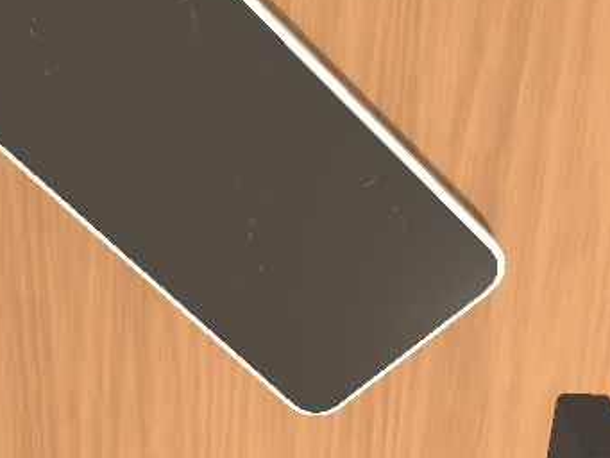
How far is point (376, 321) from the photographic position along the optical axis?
0.263 metres

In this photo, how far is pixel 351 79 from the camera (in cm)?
24.2

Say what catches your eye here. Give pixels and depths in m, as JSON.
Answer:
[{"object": "phone", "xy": [203, 140], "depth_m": 0.239}]

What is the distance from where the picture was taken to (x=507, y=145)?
25.2 centimetres

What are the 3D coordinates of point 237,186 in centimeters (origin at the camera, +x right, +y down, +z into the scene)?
(-1.7, -1.1, 24.5)

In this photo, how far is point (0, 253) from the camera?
0.259m

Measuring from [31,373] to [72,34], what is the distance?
10.5 cm

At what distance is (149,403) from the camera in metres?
0.281

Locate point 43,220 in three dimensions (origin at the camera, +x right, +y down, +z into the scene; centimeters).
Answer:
(-7.1, -0.2, 25.5)

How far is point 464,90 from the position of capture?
245 millimetres

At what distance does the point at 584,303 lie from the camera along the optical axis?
27.2 centimetres

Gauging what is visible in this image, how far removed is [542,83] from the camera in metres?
0.245
